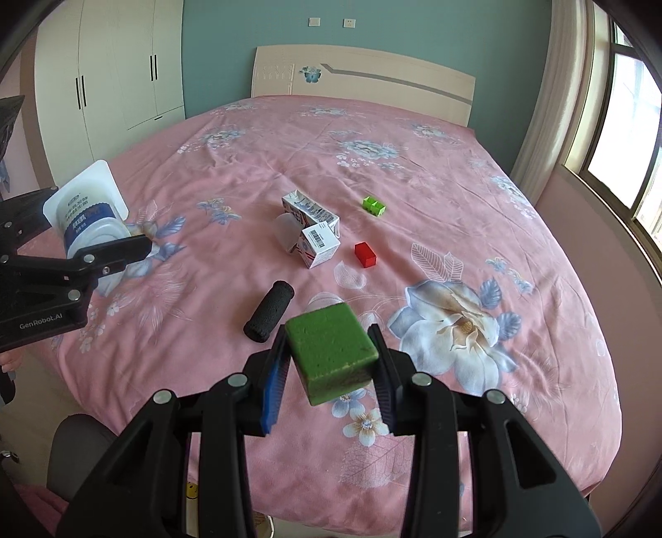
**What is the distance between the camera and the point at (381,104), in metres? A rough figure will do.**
Approximately 1.63 m.

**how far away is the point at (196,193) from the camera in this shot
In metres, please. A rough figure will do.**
That's 0.53 m.

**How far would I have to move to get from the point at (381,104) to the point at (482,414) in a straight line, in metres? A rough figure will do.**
Just about 2.09 m.

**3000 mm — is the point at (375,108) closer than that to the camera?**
yes

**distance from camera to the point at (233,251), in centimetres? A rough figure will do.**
41 cm or so.

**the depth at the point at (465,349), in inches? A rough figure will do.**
It's roughly 12 in from the lens.

